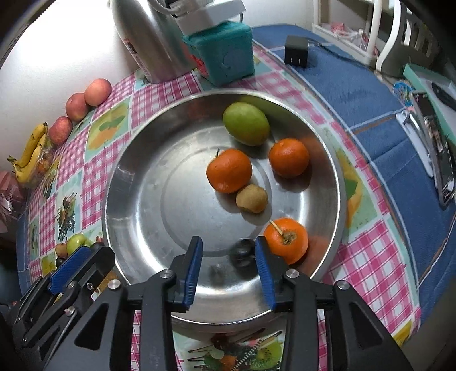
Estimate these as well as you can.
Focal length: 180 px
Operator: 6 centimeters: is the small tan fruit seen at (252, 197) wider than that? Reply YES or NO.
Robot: NO.
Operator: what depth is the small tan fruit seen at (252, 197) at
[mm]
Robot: 137 millimeters.
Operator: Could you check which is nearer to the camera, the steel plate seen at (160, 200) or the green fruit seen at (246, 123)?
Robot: The green fruit.
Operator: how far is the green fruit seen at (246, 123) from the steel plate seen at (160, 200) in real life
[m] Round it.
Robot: 0.12 meters.
